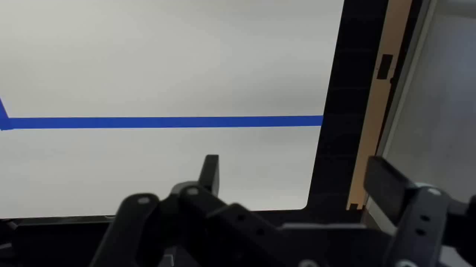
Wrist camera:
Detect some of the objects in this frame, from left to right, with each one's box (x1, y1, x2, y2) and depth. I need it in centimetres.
- blue tape strip: [0, 99, 12, 131], 52.4 cm
- blue tape strip: [9, 116, 323, 129], 52.7 cm

